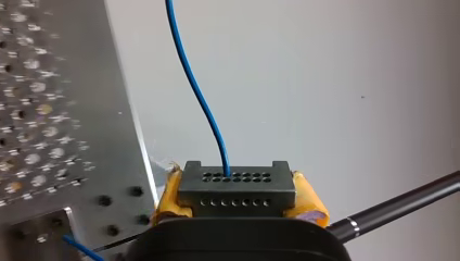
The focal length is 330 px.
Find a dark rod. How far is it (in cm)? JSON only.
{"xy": [403, 202], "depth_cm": 49.2}
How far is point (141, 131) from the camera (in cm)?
32.7
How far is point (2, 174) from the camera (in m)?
0.281
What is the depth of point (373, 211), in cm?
47.7
